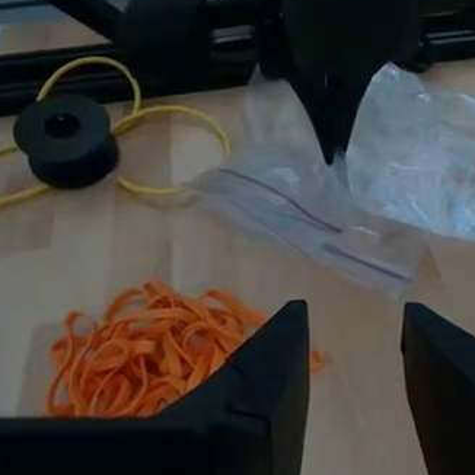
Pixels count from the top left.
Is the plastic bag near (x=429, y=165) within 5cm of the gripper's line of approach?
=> No.
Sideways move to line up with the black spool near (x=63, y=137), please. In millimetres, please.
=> Left 190mm.
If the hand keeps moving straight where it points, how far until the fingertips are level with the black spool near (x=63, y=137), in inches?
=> 10.2in.
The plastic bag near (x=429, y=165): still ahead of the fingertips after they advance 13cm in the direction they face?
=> Yes.
